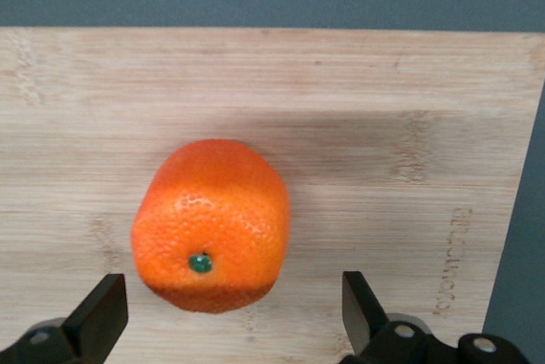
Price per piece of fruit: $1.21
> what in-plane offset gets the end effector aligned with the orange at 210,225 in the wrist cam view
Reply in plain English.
Relative to where the gripper currently aims, the orange at 210,225 lies 0.7 centimeters to the left and 4.0 centimeters up.
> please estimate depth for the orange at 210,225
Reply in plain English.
The depth of the orange at 210,225 is 13.3 centimeters.
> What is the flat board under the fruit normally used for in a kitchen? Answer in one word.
Cutting
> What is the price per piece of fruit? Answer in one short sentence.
The price is $1.21 per piece.
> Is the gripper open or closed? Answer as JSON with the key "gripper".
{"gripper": "open"}
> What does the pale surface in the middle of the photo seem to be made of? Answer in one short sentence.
It seems to be made of wood or bamboo.
